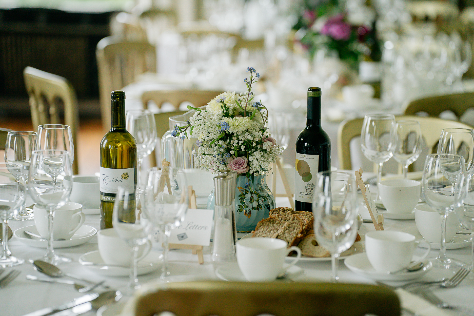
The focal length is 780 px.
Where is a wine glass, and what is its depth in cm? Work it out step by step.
Location: (50, 189)
Opposite edges: (49, 149), (53, 263)
Span in the image = sqrt((53 - 49)^2 + (263 - 149)^2) = 114 px
Actual span ≈ 21.5 cm
Distance = focal length * actual span / span in the image = 780 * 21.5 / 114 = 147.1 cm
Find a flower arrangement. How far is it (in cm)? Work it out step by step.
Location: (233, 133)
Opposite edges: (207, 104), (267, 172)
Span in the image = sqrt((267 - 207)^2 + (172 - 104)^2) = 91 px
Actual span ≈ 18.3 cm
Distance = focal length * actual span / span in the image = 780 * 18.3 / 91 = 156.9 cm
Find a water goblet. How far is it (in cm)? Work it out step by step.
Location: (444, 195)
Opposite edges: (443, 153), (445, 268)
Span in the image = sqrt((445 - 443)^2 + (268 - 153)^2) = 115 px
Actual span ≈ 22.5 cm
Distance = focal length * actual span / span in the image = 780 * 22.5 / 115 = 152.6 cm
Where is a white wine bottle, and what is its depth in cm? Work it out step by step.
Location: (116, 162)
Opposite edges: (111, 226), (120, 91)
Span in the image = sqrt((120 - 111)^2 + (226 - 91)^2) = 135 px
Actual span ≈ 27.8 cm
Distance = focal length * actual span / span in the image = 780 * 27.8 / 135 = 160.6 cm
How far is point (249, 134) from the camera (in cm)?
155.7
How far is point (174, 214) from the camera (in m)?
1.369
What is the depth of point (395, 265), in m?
1.387
